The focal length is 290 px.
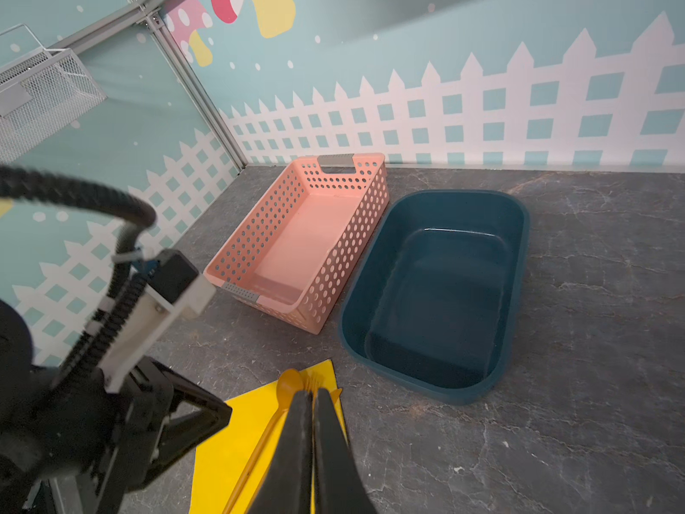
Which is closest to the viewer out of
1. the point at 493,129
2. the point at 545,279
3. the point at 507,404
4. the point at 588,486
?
the point at 588,486

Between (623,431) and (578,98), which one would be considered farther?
(578,98)

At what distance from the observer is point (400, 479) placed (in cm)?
28.5

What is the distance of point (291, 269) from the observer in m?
0.503

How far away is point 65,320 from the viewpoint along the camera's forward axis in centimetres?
61.6

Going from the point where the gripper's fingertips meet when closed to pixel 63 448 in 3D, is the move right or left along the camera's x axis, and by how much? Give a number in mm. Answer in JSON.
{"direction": "left", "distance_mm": 143}

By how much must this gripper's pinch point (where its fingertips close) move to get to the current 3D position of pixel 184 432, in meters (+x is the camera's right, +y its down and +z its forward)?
(-0.115, 0.084, 0.125)

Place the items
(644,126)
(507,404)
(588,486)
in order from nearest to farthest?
(588,486) → (507,404) → (644,126)

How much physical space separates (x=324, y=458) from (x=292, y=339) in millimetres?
363

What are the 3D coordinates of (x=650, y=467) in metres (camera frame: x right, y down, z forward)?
(0.229, 0.148, 0.249)

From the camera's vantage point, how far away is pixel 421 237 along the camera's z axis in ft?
1.457

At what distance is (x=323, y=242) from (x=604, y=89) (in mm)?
424

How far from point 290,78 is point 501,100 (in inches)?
15.93

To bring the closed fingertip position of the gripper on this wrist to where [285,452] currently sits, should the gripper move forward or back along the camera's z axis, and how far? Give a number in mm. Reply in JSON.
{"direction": "back", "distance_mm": 27}

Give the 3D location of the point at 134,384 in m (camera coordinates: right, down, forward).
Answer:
(-0.129, 0.074, 0.167)

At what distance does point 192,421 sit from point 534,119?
56.5cm

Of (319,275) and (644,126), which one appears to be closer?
(319,275)

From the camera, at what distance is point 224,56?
25.26 inches

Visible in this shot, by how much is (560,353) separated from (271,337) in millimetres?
343

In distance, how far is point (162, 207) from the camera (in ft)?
2.458

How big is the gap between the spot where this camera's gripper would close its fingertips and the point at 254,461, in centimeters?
30.3

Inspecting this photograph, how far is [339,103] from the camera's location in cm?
59.1

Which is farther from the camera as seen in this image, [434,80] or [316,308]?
[434,80]

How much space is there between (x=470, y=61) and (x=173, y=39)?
2.323 ft

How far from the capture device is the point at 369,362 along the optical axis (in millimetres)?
291

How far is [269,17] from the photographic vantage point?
52.3cm

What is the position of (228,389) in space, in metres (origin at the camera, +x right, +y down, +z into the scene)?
(-0.164, 0.177, 0.401)
